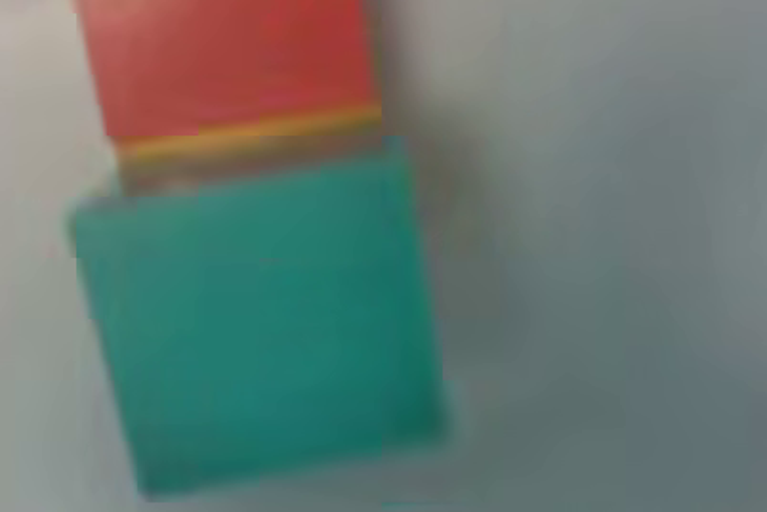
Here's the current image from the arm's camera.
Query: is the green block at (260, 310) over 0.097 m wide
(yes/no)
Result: no
